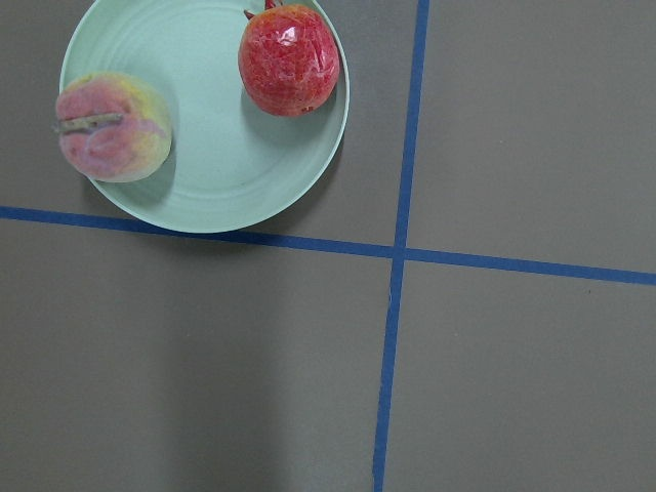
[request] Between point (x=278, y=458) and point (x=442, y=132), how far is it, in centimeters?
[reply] Roughly 30.7 cm in a straight line.
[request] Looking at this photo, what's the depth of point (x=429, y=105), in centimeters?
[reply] About 40.7 cm from the camera.
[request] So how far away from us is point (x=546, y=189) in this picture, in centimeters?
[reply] The depth is 40.6 cm.
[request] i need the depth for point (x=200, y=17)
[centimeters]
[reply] 40.0 cm from the camera.
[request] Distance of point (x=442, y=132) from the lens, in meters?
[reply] 0.406 m from the camera.
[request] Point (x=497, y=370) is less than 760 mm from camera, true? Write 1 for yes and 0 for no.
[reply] 1
